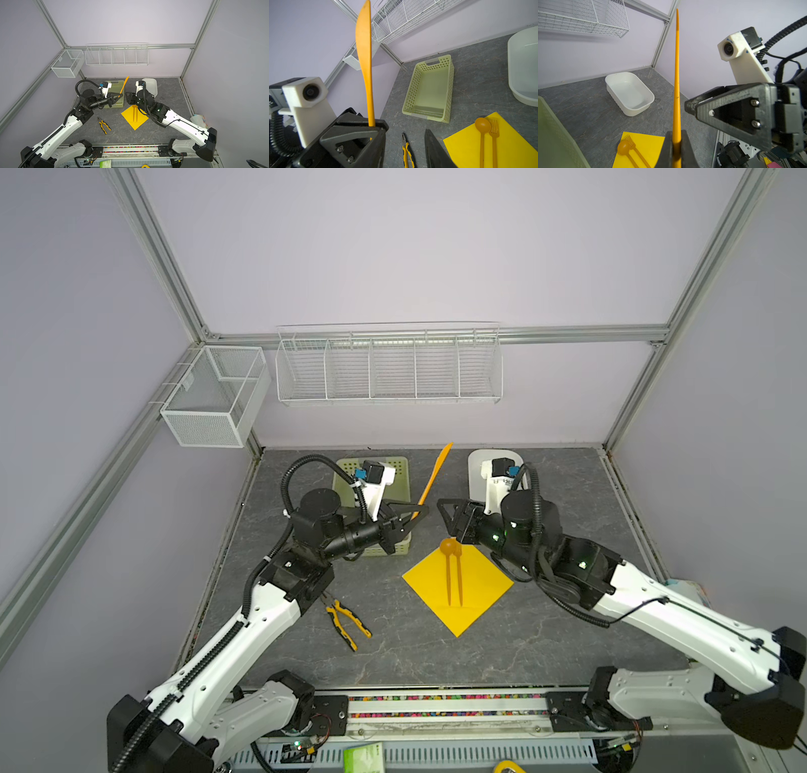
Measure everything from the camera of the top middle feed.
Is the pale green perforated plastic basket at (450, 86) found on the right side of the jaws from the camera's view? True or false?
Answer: true
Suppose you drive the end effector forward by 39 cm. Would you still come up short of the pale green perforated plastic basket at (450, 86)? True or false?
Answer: false
